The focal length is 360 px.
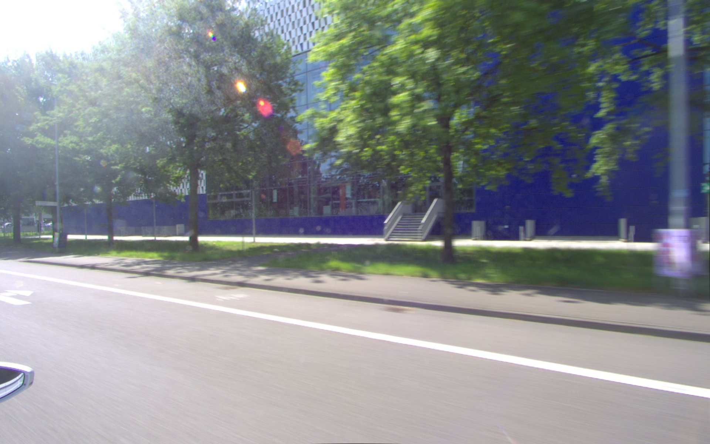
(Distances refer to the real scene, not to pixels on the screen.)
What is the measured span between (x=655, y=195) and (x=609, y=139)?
9312mm

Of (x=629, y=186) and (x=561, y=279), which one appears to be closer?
(x=561, y=279)

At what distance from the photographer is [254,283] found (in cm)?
963

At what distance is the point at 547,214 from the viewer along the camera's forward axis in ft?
78.7

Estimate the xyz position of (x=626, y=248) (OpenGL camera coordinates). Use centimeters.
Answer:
(1271, -88, -1703)

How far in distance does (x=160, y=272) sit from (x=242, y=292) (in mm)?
4878

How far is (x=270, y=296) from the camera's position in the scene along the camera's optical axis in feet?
27.6

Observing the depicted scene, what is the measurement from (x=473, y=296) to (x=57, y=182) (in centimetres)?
3348

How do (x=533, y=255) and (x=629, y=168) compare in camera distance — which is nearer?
(x=533, y=255)

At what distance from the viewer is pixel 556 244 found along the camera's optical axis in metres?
19.9

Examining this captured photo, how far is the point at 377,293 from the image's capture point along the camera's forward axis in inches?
314

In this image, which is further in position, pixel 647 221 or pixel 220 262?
pixel 647 221

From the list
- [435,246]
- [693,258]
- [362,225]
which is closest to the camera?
[693,258]

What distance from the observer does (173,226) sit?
4702 cm

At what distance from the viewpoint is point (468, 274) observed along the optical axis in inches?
372

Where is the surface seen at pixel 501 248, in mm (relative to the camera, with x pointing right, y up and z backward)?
(7005, -912, -17397)

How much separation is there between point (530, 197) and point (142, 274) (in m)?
22.9

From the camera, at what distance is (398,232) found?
25820mm

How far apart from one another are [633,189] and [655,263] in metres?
11.4

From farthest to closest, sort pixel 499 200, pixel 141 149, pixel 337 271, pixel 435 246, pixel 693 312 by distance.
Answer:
pixel 499 200 > pixel 141 149 > pixel 435 246 > pixel 337 271 > pixel 693 312

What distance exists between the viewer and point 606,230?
73.2 feet

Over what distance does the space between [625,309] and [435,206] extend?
19710mm

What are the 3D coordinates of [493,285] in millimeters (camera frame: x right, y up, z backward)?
(3212, -1274, -8468)
